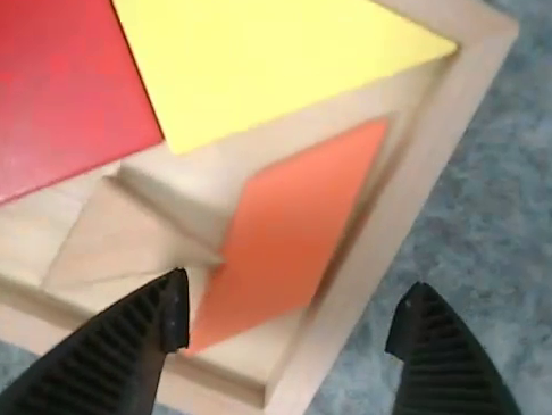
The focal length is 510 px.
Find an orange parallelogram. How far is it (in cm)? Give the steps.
Location: (297, 215)
Edges: (233, 215), (332, 256)
Size in pixels = sqrt((332 - 233)**2 + (256 - 215)**2) = 107 px
Actual size ~ 2.8 cm
Distance from the camera = focal length * actual size / size in pixels = 510 * 2.8 / 107 = 13.3 cm
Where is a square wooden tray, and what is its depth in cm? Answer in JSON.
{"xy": [483, 56], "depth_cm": 12.0}
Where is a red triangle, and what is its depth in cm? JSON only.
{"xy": [42, 100], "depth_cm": 12.4}
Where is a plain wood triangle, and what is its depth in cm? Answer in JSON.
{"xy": [120, 242], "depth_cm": 13.2}
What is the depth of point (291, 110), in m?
0.124
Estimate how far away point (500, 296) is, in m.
0.141
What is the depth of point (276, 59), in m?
0.121
